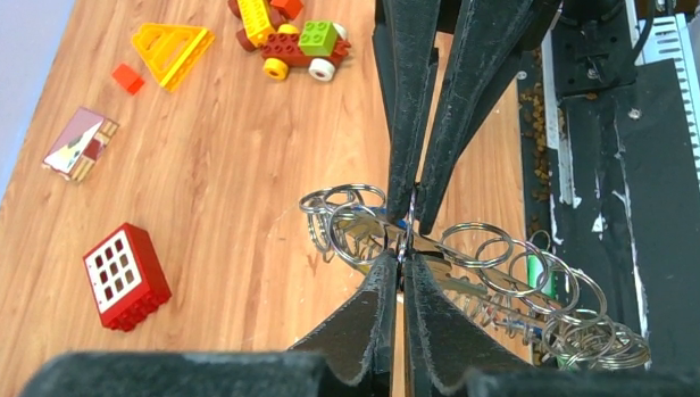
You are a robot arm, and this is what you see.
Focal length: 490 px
Query: How far does the camera sit from point (599, 208), in inches?
Result: about 15.3 inches
Query: What depth does the camera see point (33, 75) at, in inches?
Result: about 31.3 inches
Query: Tell which is farther away: point (633, 130) or point (66, 276).
Result: point (66, 276)
Query: Please tell me the depth of point (306, 159) as seen from the camera. In inches, please.
Result: about 21.1 inches
